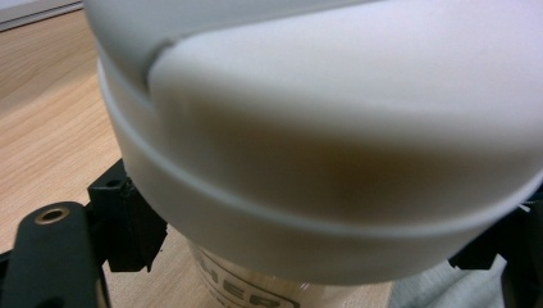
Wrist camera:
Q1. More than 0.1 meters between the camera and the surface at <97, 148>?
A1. Yes.

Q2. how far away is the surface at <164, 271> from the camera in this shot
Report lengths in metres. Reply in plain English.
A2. The camera is separated from the surface at <164, 271> by 0.119 meters.

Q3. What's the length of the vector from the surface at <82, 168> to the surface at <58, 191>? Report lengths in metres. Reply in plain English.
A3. From the surface at <82, 168> to the surface at <58, 191> it is 0.016 meters.

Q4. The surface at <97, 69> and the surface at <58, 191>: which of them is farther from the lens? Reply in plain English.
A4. As for the surface at <97, 69> and the surface at <58, 191>, the farther away is the surface at <97, 69>.

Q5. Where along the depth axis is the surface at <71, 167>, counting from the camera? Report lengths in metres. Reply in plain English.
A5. From the look of it, the surface at <71, 167> is 0.146 meters from the camera.

